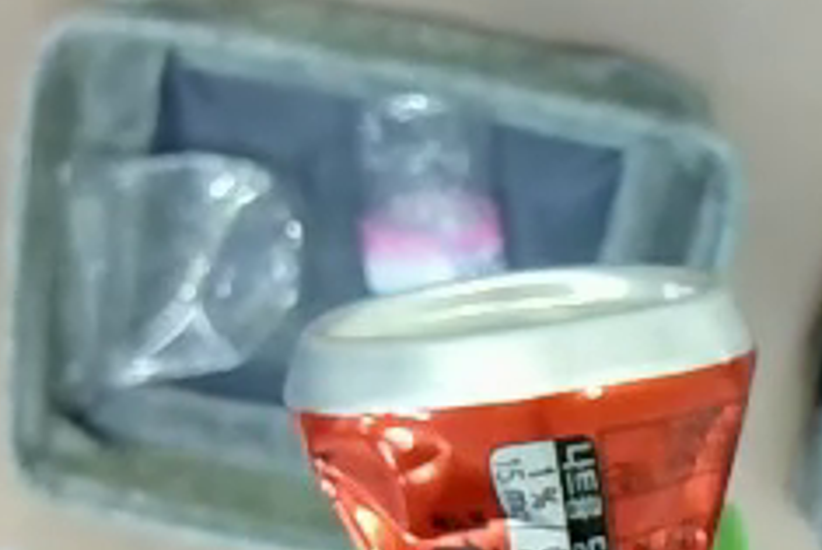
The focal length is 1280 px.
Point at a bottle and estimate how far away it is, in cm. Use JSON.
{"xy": [428, 152], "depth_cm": 51.3}
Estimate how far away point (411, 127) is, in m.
0.509
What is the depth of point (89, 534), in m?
0.625
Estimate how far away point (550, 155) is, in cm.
55.8
